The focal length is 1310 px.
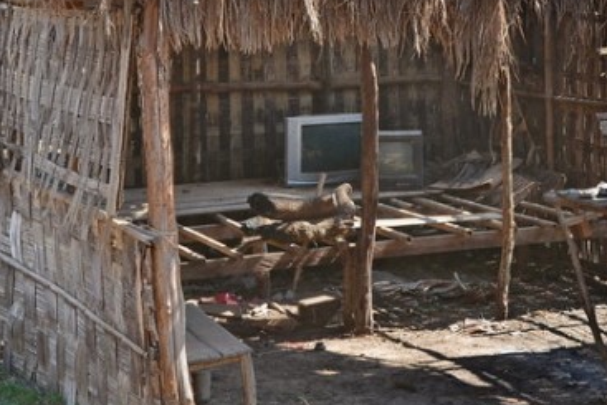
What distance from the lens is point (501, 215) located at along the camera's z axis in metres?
8.90

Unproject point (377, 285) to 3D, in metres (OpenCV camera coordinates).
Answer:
(0.58, 0.64, 10.22)

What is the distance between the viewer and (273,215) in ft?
28.9

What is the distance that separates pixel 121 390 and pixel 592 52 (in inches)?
169

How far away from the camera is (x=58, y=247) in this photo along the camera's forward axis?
285 inches

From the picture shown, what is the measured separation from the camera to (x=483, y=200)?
385 inches

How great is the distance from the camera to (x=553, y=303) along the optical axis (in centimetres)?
975

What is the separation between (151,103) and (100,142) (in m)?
0.55

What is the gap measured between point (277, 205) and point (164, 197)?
2731mm

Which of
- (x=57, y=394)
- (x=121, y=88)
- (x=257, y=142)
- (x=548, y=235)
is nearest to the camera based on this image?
(x=121, y=88)

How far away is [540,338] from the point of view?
889cm

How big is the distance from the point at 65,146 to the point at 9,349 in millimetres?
1715

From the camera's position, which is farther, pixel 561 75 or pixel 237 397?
pixel 561 75

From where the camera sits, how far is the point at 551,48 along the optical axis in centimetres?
979

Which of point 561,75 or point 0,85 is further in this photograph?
point 561,75

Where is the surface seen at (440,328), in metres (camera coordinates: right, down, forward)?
(0.97, 0.89, 9.24)

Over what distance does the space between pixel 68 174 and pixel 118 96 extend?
0.81 metres

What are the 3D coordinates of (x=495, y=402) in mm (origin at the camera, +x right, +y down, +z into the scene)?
(1112, 1160, 7584)

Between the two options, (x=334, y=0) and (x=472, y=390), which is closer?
(x=334, y=0)

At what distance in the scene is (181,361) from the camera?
619 cm

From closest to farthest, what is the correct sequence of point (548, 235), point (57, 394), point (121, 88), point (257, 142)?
point (121, 88) < point (57, 394) < point (548, 235) < point (257, 142)

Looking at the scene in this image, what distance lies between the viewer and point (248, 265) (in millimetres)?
8401

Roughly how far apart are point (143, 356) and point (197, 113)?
179 inches
